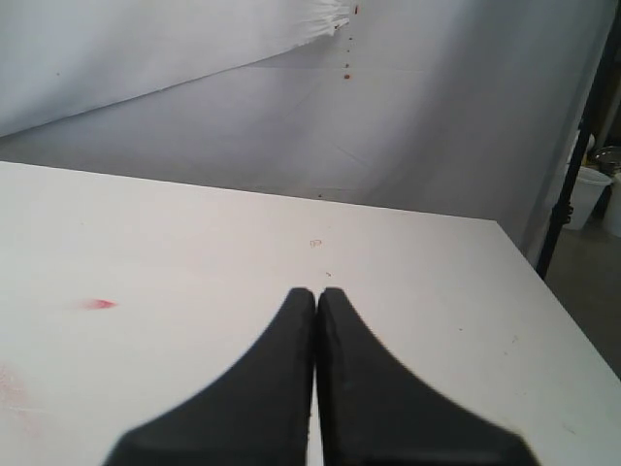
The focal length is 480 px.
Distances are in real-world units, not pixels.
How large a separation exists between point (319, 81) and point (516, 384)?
2.192 ft

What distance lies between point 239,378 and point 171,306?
0.406 metres

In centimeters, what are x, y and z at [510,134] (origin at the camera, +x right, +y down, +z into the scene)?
(40.9, -16.2, 97.7)

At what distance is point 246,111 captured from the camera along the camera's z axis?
951mm

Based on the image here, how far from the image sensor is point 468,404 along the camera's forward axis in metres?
0.397

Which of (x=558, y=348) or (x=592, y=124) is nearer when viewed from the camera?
(x=558, y=348)

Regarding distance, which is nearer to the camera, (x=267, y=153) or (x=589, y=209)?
(x=267, y=153)

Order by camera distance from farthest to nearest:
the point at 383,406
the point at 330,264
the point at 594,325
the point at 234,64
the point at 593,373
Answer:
the point at 594,325 → the point at 234,64 → the point at 330,264 → the point at 593,373 → the point at 383,406

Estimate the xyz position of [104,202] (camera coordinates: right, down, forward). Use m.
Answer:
(-0.266, -0.015, 0.625)

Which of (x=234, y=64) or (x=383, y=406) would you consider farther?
(x=234, y=64)

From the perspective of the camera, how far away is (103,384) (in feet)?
1.195

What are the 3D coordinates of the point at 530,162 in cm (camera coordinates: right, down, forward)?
(46.0, -10.7, 100.3)

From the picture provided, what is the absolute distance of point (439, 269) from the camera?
58.8cm

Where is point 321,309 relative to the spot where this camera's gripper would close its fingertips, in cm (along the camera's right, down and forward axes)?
(0.1, -1.3, -1.7)

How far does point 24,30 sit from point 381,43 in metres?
0.650

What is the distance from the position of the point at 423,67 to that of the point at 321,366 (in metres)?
0.904

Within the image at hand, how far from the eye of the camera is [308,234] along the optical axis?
62.3 centimetres

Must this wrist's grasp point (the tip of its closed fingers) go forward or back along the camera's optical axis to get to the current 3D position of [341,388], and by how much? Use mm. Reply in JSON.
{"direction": "back", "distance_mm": 49}

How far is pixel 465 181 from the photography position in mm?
1021

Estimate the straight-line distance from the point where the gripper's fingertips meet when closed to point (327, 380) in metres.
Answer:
0.031

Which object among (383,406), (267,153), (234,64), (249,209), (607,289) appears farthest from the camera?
(607,289)

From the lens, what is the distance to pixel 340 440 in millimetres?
61

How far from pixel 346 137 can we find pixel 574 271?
5.507 feet

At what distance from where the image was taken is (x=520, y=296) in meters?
0.558

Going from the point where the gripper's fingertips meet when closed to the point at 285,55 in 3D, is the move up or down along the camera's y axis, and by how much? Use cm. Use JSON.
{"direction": "up", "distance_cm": 33.3}

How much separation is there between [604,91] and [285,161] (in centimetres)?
62.8

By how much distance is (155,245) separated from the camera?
0.549 meters
